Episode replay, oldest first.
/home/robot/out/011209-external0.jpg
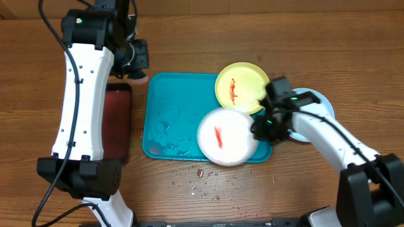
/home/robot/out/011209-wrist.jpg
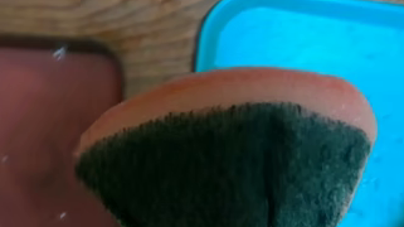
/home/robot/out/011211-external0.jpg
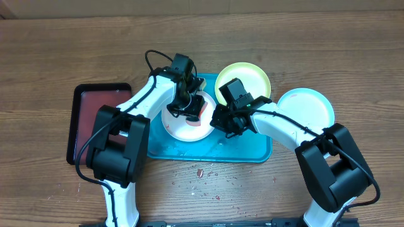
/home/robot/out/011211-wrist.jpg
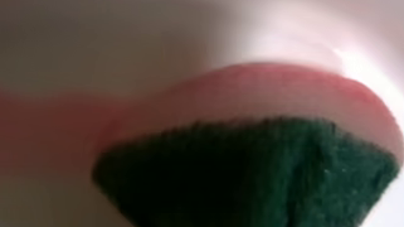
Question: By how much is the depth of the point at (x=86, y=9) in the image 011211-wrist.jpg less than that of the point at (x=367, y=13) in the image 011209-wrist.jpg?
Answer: 24.2 centimetres

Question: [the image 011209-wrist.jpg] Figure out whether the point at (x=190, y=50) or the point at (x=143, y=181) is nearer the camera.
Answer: the point at (x=143, y=181)

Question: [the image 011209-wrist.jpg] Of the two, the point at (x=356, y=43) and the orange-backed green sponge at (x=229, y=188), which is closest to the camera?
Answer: the orange-backed green sponge at (x=229, y=188)

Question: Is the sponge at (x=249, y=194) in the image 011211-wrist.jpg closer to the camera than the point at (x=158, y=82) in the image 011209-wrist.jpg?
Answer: yes

